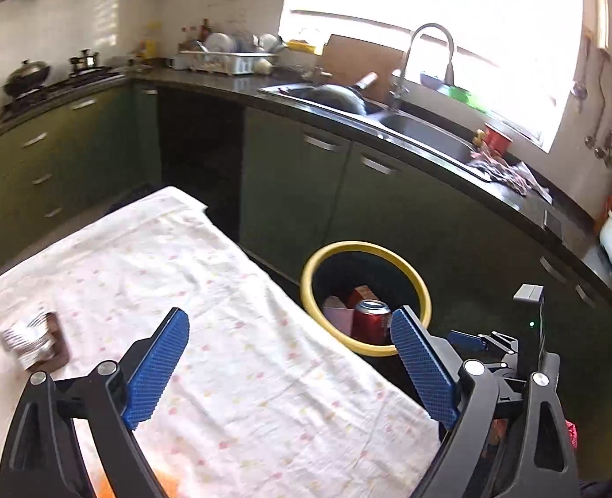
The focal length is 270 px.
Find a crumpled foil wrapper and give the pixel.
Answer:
[32,342]

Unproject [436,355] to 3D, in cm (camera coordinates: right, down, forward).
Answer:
(4.6, 3.7, 8.1)

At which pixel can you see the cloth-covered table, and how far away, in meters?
[201, 284], 0.331 meters

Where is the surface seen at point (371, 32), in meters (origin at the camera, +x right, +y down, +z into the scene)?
(0.329, -0.998, 0.943)

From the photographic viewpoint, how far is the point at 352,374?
28.3 centimetres

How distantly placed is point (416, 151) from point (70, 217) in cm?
171.1

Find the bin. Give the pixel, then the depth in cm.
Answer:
(360, 249), 52.0 cm

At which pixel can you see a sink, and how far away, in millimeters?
(422, 129), 914 millimeters

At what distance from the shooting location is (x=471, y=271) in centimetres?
69.7

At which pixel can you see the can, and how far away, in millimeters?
[371,322], 447 millimeters

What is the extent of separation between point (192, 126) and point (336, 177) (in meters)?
0.680

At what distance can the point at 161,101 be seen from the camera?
3.338 feet

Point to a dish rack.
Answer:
[227, 58]

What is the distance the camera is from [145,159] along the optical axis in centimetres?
136.6

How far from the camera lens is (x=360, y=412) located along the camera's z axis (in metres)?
0.252

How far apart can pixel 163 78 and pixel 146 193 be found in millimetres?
765

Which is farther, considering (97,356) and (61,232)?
(61,232)

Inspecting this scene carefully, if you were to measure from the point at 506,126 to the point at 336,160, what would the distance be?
800 millimetres

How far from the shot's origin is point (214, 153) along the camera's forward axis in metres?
1.019

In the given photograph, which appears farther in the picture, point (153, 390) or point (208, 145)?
point (208, 145)

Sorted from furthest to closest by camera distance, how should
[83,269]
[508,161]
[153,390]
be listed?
[508,161] → [83,269] → [153,390]

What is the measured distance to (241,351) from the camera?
11.05 inches

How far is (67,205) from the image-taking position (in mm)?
1066
